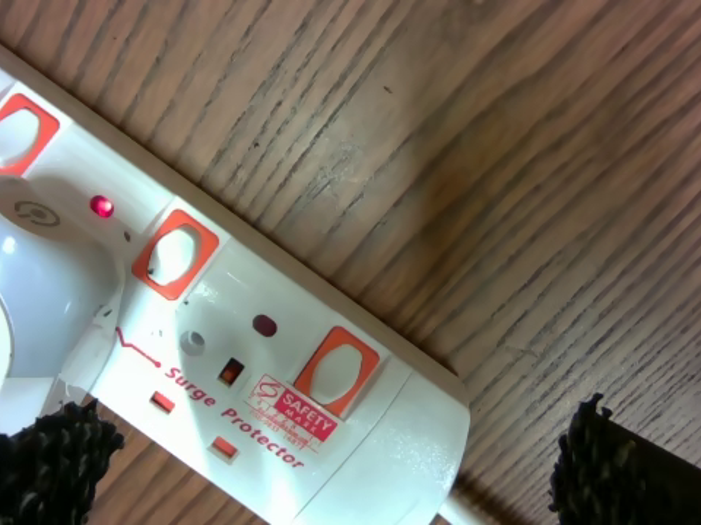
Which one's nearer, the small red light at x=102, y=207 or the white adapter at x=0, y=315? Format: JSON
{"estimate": "white adapter"}
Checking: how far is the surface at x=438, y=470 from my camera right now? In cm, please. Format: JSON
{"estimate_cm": 13.1}
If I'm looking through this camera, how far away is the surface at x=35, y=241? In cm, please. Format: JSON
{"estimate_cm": 9.8}
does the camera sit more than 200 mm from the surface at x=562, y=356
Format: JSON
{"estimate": false}
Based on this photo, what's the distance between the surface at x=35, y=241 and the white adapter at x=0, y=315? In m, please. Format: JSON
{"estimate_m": 0.017}
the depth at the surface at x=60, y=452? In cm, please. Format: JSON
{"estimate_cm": 8.0}
